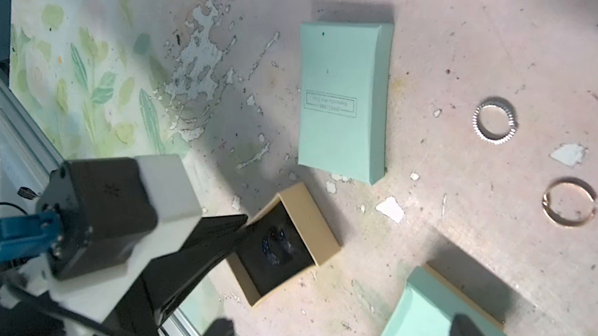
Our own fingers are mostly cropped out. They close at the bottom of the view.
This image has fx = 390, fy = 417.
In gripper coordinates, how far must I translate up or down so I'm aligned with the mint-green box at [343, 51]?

23 mm up.

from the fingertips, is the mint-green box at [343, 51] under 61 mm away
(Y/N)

N.

